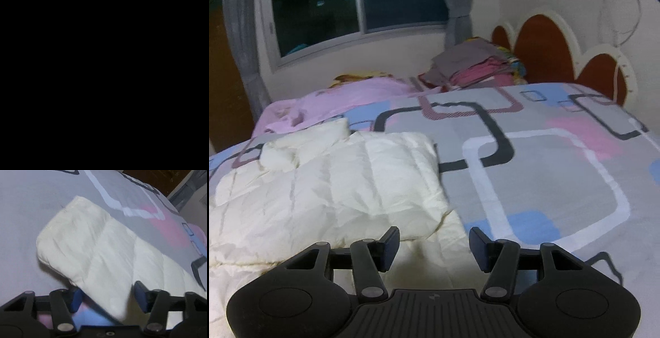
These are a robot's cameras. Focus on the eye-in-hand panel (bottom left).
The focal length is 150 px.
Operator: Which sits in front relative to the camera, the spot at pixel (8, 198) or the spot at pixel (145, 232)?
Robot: the spot at pixel (8, 198)
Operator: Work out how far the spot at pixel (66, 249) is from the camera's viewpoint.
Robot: ~0.144 m
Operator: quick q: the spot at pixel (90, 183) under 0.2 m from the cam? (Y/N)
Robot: N
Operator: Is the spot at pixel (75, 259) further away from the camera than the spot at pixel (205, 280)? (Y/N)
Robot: N
